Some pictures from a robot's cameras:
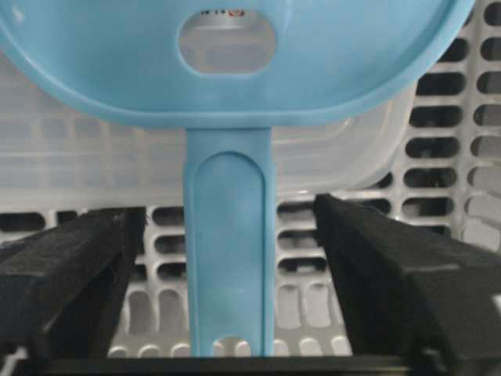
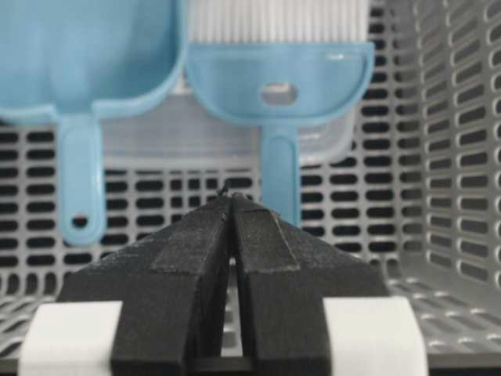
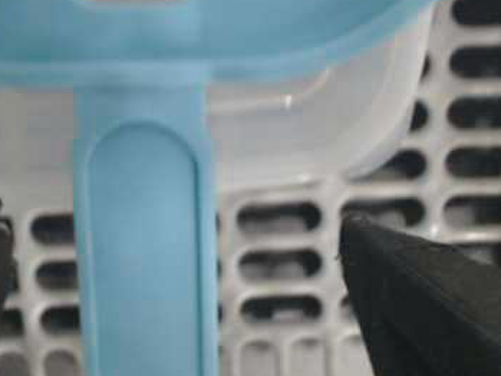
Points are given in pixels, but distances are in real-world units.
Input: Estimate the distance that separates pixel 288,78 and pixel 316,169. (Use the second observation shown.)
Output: 10.2 centimeters.
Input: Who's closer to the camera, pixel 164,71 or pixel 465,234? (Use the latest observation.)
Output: Pixel 164,71.
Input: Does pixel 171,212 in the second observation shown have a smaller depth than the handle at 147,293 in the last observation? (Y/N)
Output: N.
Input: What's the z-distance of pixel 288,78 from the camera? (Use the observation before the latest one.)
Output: 33.3 centimeters.
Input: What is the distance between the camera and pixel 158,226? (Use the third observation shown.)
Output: 16.5 centimeters.
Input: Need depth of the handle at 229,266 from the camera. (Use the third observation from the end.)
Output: 14.3 centimeters.
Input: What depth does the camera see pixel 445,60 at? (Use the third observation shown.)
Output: 24.5 centimeters.
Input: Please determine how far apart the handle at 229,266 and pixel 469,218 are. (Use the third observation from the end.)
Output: 14.2 centimeters.
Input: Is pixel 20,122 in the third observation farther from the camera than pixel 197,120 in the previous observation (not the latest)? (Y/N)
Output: N.
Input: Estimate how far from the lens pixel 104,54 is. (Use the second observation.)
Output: 33.4 centimeters.
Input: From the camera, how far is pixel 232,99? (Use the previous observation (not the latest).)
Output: 32.9 centimeters.
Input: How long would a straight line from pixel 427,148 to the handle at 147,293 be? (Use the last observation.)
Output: 11.2 centimeters.
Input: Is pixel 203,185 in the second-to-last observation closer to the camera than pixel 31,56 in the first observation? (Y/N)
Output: N.
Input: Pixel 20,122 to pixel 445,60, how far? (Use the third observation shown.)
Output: 12.4 centimeters.
